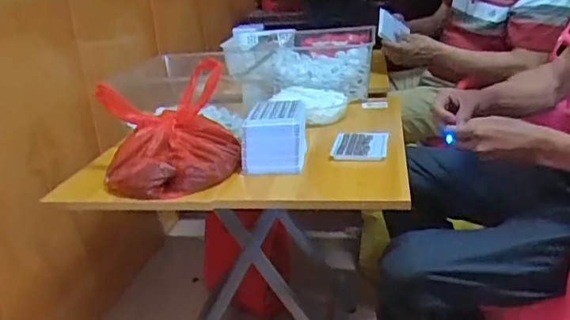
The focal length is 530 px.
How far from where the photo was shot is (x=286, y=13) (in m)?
2.52

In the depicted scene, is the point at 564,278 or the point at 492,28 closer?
the point at 564,278

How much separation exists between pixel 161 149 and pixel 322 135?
1.301ft

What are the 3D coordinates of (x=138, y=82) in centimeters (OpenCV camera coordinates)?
(-33.5, -17.6, 120.6)

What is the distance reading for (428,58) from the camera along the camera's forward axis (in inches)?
58.82

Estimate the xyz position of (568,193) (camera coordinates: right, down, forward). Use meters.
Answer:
(0.464, 0.055, 0.867)

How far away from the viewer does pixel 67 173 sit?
129.6 centimetres

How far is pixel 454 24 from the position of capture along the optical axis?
1460mm

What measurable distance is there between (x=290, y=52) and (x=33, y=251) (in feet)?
2.62

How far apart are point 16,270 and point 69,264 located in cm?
11.8

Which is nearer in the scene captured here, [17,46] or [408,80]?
[17,46]

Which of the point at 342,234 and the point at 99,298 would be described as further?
the point at 342,234

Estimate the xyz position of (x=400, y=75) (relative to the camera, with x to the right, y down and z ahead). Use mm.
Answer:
(363, -266, 1667)

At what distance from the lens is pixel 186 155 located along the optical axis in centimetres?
86.2

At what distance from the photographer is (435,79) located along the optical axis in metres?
1.52

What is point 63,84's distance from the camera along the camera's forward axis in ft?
4.01

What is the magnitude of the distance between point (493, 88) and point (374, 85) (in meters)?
0.43

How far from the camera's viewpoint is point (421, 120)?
4.652ft

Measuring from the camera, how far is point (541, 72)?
1047 millimetres

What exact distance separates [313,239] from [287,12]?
1.26 meters

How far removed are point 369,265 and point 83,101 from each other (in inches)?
35.55

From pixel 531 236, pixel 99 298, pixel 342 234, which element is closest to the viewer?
pixel 531 236

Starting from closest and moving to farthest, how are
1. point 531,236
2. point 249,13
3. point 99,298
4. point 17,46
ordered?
1. point 531,236
2. point 17,46
3. point 99,298
4. point 249,13
